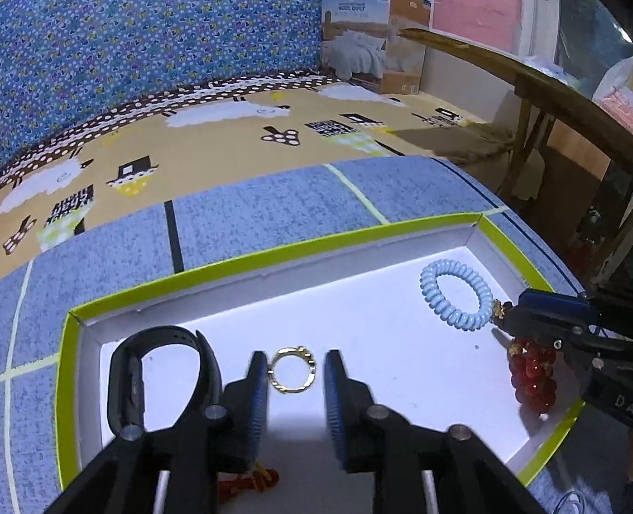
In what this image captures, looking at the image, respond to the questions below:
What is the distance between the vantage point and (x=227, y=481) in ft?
0.261

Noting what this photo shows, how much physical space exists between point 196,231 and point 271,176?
3.65 inches

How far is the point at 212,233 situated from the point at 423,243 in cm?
14.9

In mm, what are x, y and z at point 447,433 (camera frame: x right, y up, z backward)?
(39, -49, -62)

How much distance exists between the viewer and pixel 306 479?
0.288ft

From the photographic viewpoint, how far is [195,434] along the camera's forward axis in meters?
0.057

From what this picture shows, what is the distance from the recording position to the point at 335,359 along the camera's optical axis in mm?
108

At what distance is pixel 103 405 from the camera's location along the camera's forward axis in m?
0.096

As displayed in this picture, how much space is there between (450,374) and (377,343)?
1.78 inches

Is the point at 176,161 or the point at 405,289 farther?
the point at 176,161

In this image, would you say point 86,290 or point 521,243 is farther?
point 521,243

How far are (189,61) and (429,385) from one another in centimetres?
127.3

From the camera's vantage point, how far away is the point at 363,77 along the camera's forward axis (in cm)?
100.5

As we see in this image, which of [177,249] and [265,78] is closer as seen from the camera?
[177,249]

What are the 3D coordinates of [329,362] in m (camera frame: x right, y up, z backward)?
(0.006, -0.042, -0.107)

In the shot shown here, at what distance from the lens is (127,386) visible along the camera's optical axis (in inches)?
3.70

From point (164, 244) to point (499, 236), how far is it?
24.7 centimetres

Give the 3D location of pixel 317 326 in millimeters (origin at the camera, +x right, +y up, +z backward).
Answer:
(1, -37, -143)

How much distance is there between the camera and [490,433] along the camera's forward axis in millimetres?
102

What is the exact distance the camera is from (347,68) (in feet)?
3.405

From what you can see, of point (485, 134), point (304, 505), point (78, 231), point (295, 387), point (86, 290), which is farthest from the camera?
point (485, 134)

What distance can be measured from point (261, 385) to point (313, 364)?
4.2 centimetres

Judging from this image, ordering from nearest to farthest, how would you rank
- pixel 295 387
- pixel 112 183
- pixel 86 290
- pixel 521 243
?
pixel 295 387 < pixel 86 290 < pixel 521 243 < pixel 112 183
